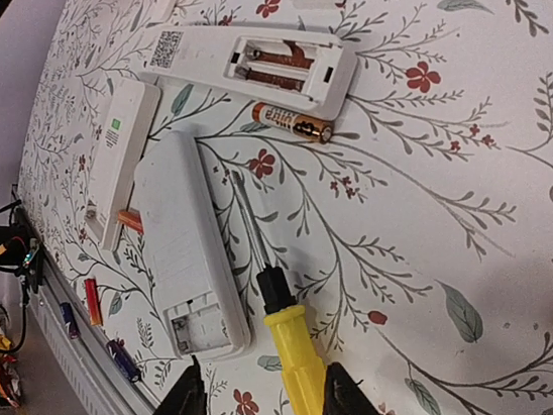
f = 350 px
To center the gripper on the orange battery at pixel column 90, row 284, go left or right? left
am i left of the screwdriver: Yes.
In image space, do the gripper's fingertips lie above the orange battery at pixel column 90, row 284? No.
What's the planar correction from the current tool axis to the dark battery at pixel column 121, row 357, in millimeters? 111 to the left and 129 down
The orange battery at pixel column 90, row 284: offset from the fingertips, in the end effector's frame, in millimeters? 156 to the left, 103 down and 165 forward
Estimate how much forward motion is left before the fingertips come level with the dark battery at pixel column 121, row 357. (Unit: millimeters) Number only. 105
